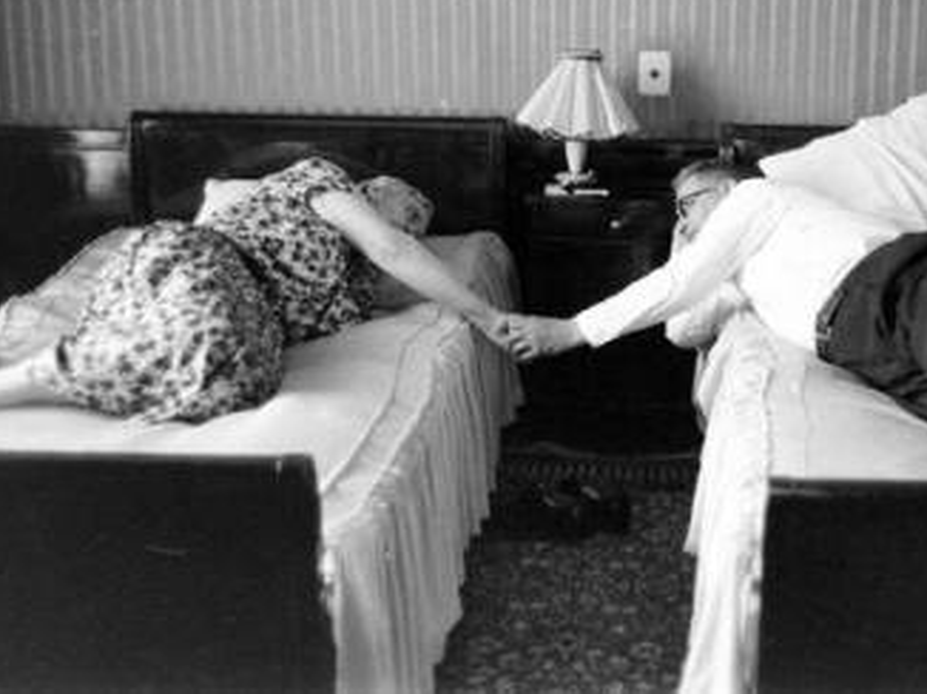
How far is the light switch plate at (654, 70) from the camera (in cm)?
343.2
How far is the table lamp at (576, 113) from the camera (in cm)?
322.3
